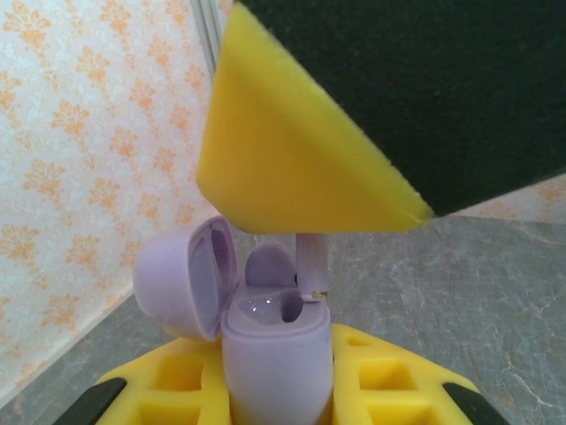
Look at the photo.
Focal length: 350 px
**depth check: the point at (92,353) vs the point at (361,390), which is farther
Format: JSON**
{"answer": "point at (92,353)"}

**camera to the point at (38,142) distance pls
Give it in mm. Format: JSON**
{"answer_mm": 477}

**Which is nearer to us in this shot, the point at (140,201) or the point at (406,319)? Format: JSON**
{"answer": "point at (406,319)"}

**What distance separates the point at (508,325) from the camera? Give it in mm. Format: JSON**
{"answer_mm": 404}

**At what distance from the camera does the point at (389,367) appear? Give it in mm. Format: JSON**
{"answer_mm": 66}

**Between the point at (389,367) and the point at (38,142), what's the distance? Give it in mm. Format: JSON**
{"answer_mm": 557}

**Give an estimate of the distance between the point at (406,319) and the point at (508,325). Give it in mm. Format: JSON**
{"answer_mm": 114}

